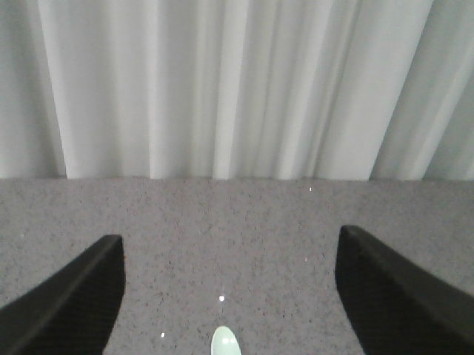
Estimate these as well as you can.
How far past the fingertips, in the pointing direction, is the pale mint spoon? 8.5 in
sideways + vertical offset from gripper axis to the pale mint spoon left 0.0 in / down 10.9 in
